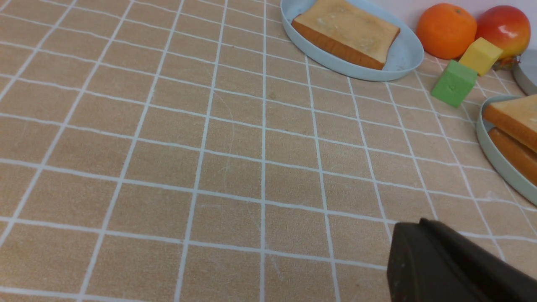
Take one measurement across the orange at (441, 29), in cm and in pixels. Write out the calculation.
Actual size ≈ 7.4 cm
Edges: (418, 22), (473, 40)
Size in pixels = √((473 − 418)² + (40 − 22)²) = 58 px
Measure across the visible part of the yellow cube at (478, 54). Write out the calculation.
Actual size ≈ 3.8 cm
Edges: (468, 47), (492, 64)
Size in pixels = √((492 − 468)² + (64 − 47)²) = 29 px
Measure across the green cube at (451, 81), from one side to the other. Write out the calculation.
Actual size ≈ 3.8 cm
Edges: (440, 75), (469, 92)
Size in pixels = √((469 − 440)² + (92 − 75)²) = 34 px
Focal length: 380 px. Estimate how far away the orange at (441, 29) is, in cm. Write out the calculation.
Distance = focal length × actual size ÷ size in pixels = 380 × 7.4 ÷ 58 = 48.5 cm
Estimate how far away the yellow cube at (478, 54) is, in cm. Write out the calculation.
Distance = focal length × actual size ÷ size in pixels = 380 × 3.8 ÷ 29 = 49.8 cm
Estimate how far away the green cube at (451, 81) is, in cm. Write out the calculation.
Distance = focal length × actual size ÷ size in pixels = 380 × 3.8 ÷ 34 = 42.5 cm
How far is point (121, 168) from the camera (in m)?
0.262
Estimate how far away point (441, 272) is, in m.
0.090
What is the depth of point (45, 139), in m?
0.261
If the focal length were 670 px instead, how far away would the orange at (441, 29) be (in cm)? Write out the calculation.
Distance = focal length × actual size ÷ size in pixels = 670 × 7.4 ÷ 58 = 85.5 cm
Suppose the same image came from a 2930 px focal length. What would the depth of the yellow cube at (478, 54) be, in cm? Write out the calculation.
Distance = focal length × actual size ÷ size in pixels = 2930 × 3.8 ÷ 29 = 383.9 cm
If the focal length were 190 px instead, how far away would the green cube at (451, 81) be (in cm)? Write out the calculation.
Distance = focal length × actual size ÷ size in pixels = 190 × 3.8 ÷ 34 = 21.2 cm
